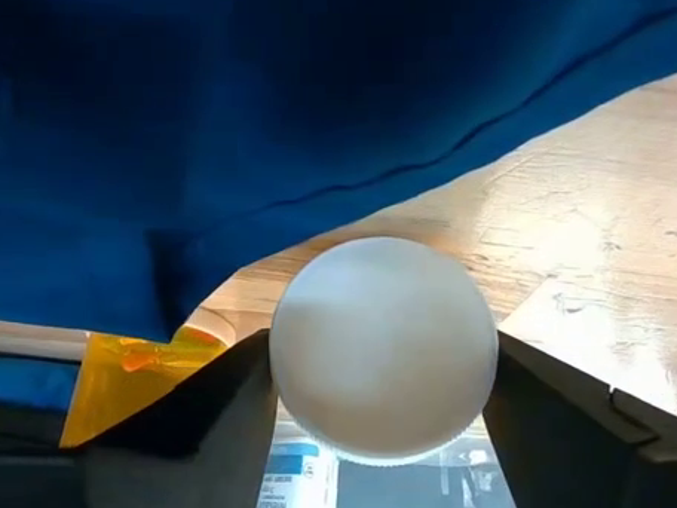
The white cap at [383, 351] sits 3.6 inches from the camera.
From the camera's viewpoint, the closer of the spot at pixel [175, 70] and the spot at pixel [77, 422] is the spot at pixel [175, 70].
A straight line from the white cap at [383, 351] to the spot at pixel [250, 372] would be 1.0 inches long.
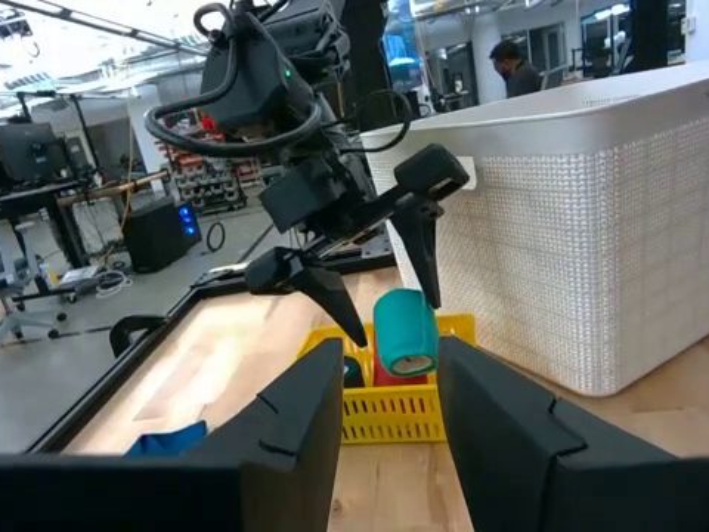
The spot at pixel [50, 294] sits 153.9 inches from the camera.
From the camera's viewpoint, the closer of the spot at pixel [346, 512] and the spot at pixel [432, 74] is the spot at pixel [346, 512].
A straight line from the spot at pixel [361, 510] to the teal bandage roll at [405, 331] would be 4.8 inches long.
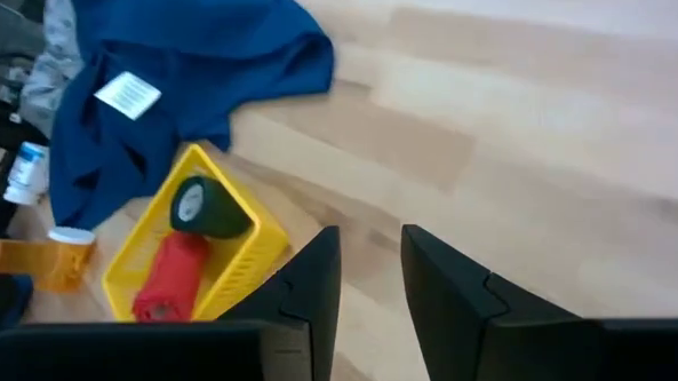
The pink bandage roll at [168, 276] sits 10.6 inches from the camera.
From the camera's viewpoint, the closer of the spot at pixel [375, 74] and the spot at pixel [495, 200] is the spot at pixel [495, 200].
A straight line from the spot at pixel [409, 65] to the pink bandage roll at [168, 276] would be 9.4 inches long.
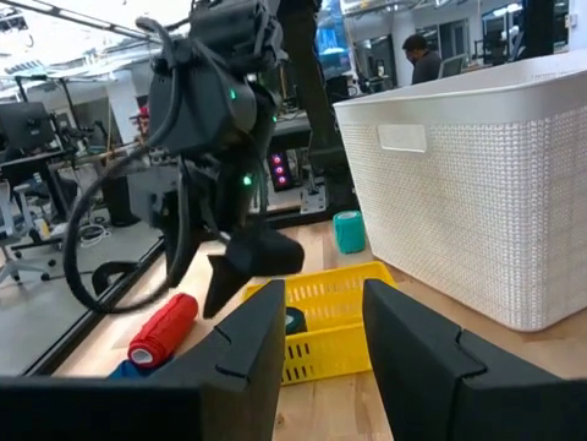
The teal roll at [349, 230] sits 23.5 inches from the camera.
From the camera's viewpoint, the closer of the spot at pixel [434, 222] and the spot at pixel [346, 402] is the spot at pixel [346, 402].
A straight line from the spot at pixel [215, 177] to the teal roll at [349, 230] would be 12.2 inches long.
